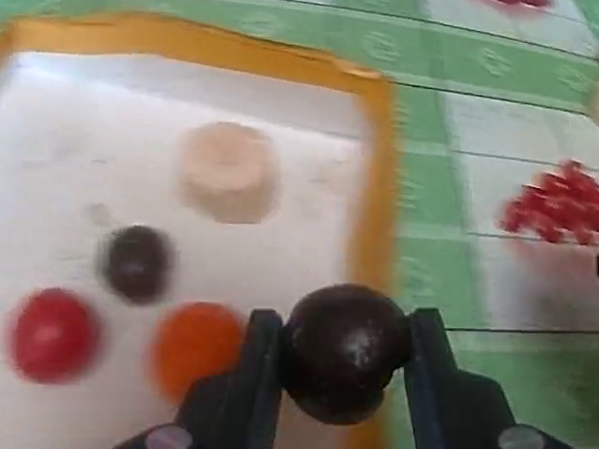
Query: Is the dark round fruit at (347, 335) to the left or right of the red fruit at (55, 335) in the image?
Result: right
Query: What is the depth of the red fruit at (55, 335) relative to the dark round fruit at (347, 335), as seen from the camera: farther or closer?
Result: farther
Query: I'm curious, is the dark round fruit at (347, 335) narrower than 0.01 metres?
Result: no
